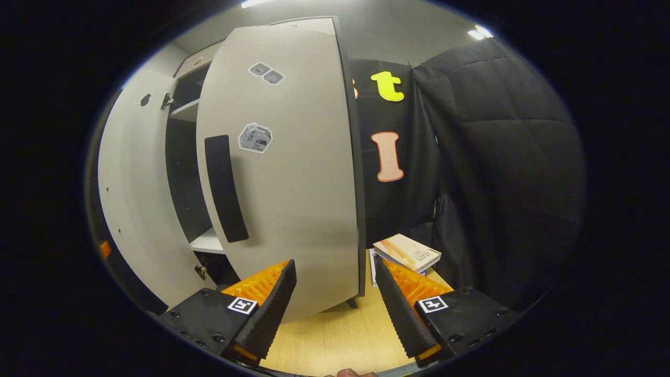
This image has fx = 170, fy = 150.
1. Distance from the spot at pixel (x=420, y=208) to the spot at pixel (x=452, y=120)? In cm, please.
61.5 centimeters.
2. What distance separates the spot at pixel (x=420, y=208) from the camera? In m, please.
0.923 meters.
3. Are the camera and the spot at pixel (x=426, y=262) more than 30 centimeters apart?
Yes.
